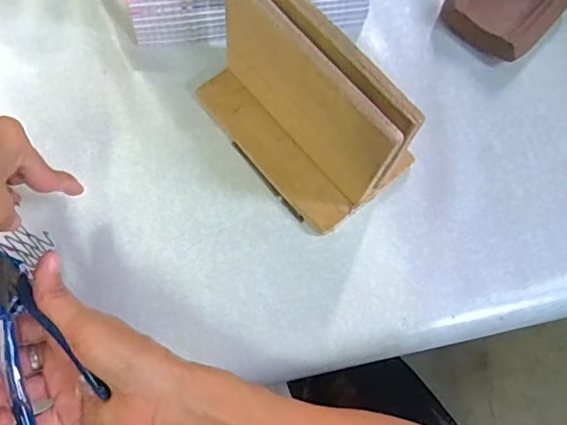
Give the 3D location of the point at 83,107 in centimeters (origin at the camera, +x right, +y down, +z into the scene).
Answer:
(-16.5, -8.5, 42.8)

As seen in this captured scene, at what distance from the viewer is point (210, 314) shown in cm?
37.9

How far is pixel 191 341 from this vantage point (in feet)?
1.217

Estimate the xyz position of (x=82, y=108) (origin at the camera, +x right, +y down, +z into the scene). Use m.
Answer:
(-0.166, -0.084, 0.428)

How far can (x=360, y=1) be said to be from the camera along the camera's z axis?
0.454 meters

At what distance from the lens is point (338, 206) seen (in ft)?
1.332

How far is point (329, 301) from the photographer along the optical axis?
390 mm

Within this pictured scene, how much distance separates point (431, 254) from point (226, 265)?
15.8cm

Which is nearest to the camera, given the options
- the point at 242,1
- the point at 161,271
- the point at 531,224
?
the point at 242,1

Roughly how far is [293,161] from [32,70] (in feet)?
0.764

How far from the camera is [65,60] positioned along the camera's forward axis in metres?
0.441

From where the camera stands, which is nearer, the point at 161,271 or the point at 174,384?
the point at 174,384

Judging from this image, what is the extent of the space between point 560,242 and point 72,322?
0.364 m

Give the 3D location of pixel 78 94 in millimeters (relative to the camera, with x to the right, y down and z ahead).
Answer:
(-171, -97, 432)

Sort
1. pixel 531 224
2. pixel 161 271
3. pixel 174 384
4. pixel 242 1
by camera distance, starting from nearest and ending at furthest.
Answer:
1. pixel 174 384
2. pixel 242 1
3. pixel 161 271
4. pixel 531 224

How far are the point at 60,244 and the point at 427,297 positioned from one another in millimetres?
280

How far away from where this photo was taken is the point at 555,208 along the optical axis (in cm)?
43.1

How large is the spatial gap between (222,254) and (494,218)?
8.52 inches

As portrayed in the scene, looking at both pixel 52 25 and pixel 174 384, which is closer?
pixel 174 384

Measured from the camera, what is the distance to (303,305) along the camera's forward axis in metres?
0.389

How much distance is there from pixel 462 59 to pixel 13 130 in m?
0.363

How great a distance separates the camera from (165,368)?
30.3 cm

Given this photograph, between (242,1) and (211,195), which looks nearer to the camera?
(242,1)
